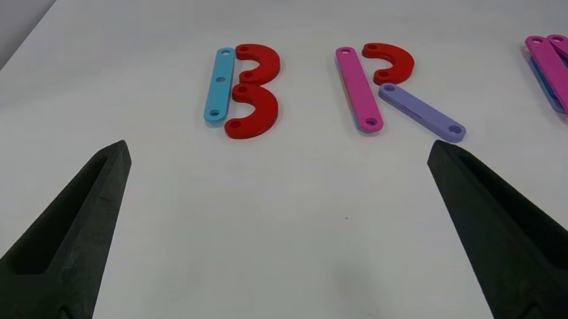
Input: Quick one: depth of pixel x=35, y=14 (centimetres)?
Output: 51.1 centimetres
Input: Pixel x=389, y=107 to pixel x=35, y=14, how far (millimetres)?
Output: 496 millimetres
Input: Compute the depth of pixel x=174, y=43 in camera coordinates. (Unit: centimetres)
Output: 42.8 centimetres
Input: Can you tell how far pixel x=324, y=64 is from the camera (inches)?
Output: 15.2 inches
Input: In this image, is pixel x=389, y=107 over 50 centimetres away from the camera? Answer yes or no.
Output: no
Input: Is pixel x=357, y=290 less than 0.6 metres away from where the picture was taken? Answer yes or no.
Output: yes
